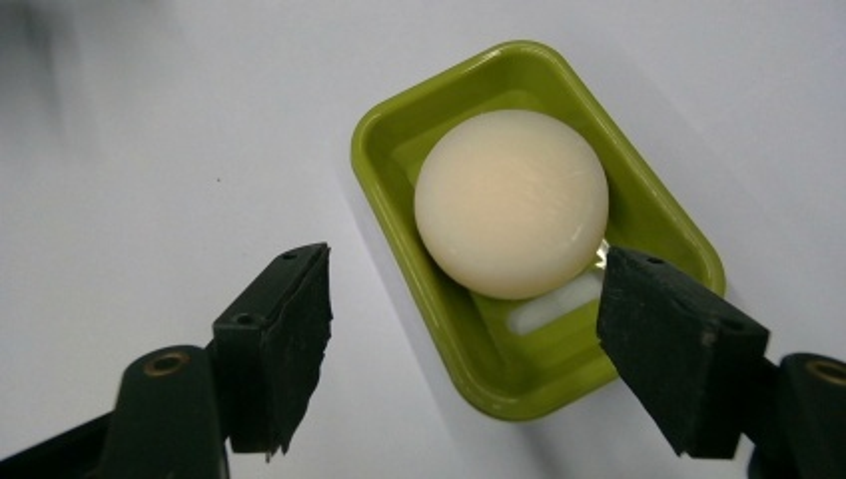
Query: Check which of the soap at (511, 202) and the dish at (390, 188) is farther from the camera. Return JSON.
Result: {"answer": "dish"}
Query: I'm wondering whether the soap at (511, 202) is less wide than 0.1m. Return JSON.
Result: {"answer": true}
